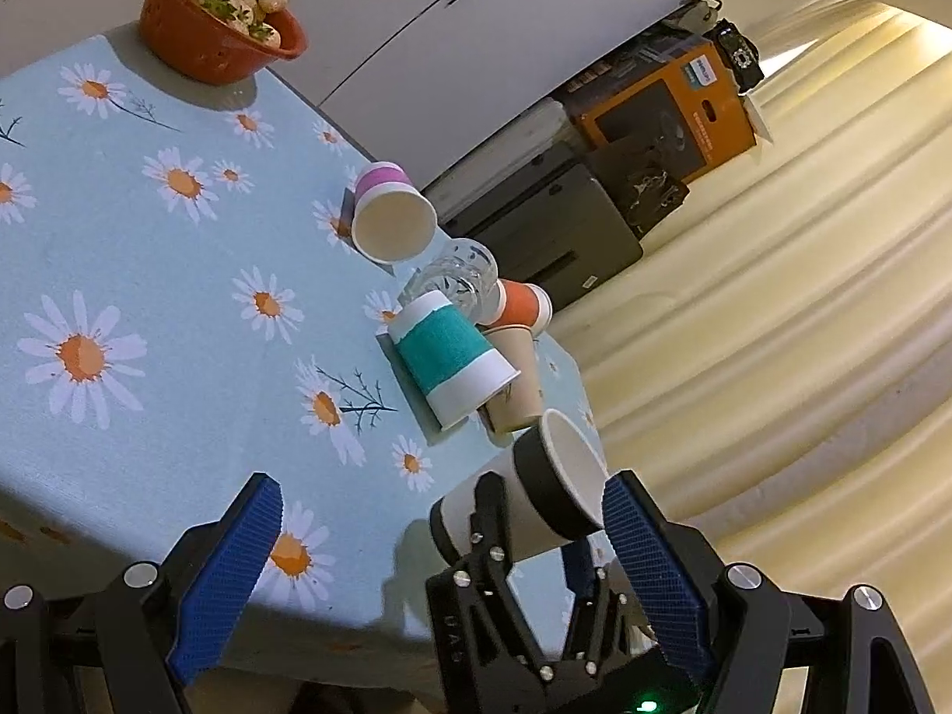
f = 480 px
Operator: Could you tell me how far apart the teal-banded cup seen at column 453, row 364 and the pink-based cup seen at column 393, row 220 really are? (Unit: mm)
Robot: 146 mm.
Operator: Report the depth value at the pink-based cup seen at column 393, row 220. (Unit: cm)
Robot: 40.4 cm.
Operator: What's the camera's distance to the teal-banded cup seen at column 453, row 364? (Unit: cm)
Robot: 34.3 cm.
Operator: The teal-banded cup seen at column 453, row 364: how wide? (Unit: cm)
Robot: 6.0 cm.
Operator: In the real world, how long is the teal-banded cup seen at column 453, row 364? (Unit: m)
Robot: 0.092 m.
